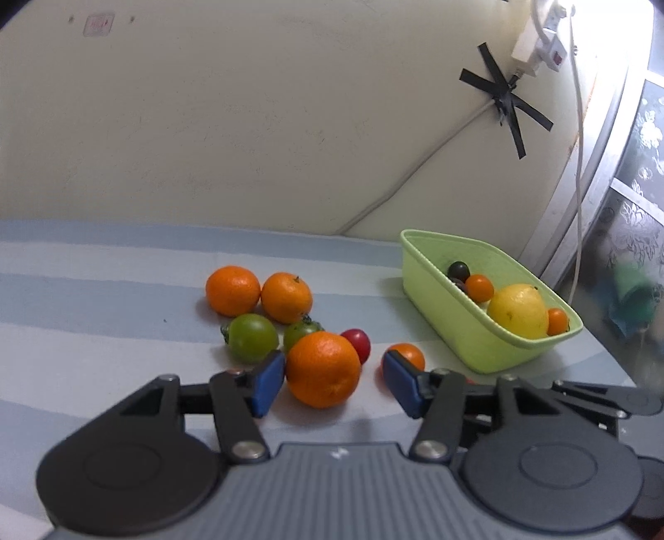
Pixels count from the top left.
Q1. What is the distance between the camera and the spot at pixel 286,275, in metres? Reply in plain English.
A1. Somewhere near 0.211m.

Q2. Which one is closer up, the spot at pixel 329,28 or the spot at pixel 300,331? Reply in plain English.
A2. The spot at pixel 300,331 is in front.

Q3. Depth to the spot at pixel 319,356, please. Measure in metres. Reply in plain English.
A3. Somewhere near 0.149m.

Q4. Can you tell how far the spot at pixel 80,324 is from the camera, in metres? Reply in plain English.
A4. Approximately 0.148m.

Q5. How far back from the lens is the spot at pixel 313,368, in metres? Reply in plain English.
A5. The camera is 0.148m from the spot at pixel 313,368.

